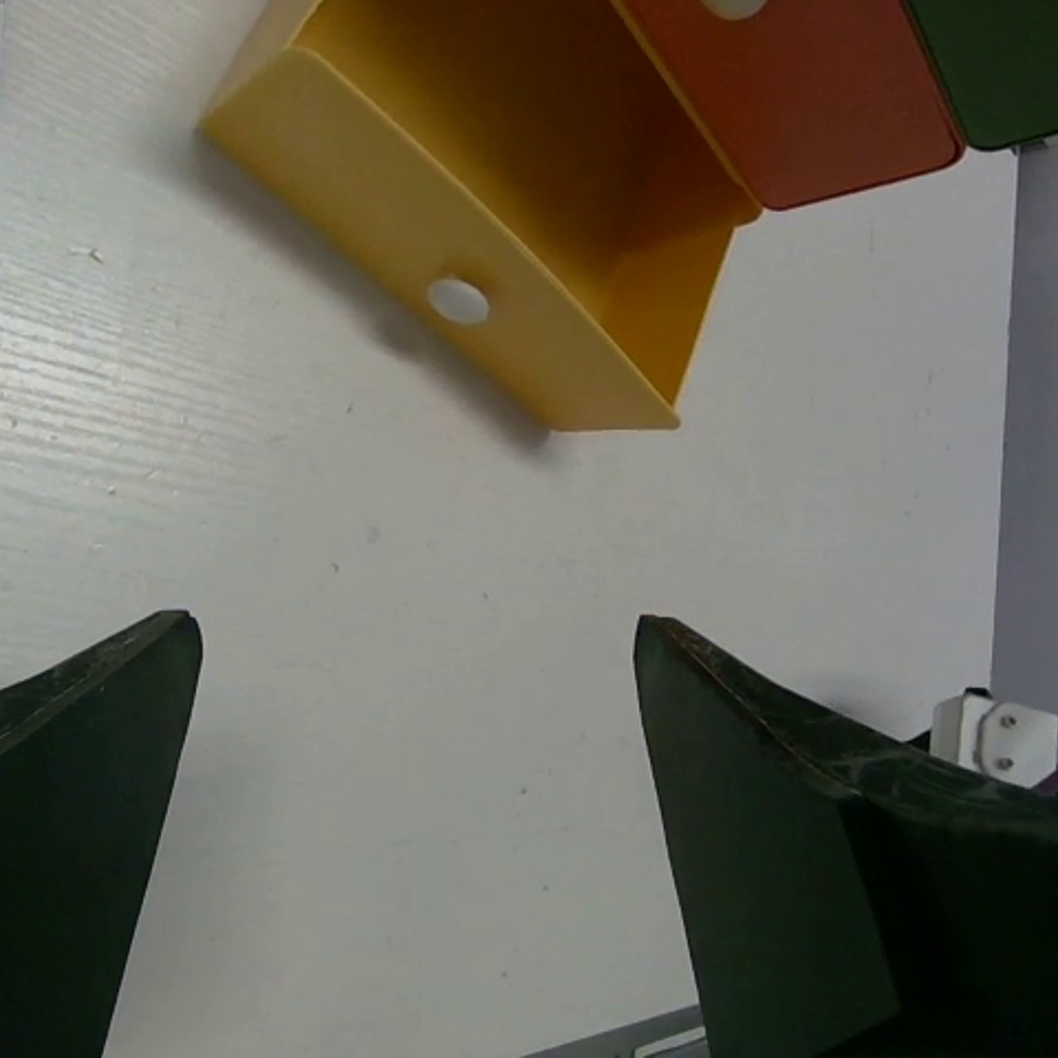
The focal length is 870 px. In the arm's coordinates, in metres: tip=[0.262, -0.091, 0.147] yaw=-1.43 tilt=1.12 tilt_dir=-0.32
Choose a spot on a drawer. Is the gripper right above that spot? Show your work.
Drawer: at (497, 153)
Going straight down, the gripper lands at: (113, 614)
Offset right in the image ≈ 0.144 m
Offset up in the image ≈ 0.180 m
Image right, in the arm's axes = (cos(yaw), sin(yaw)) = (cos(-1.43), sin(-1.43)) = (0.140, -0.990)
Image up, in the arm's axes = (-sin(yaw), cos(yaw)) = (0.990, 0.140)
Move = offset right · image right + offset up · image up = 0.144 · (0.140, -0.990) + 0.180 · (0.990, 0.140) = (0.198, -0.117) m
Goal = tip + move = (0.262, -0.091) + (0.198, -0.117) = (0.460, -0.208) m
Length of the move = √(0.198² + (-0.117)²) = 0.230 m
Lined up (within 0.02 m)? 0.230 ≥ 0.02, so no
